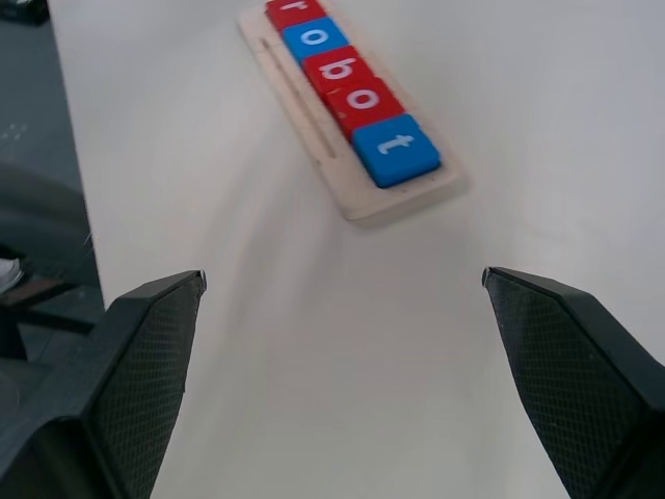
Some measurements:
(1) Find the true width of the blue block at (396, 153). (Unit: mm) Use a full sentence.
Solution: Measured across, the blue block at (396, 153) comes to 33mm.
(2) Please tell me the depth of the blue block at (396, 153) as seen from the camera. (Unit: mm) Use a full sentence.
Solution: Looking through the camera, the blue block at (396, 153) is about 191mm away.
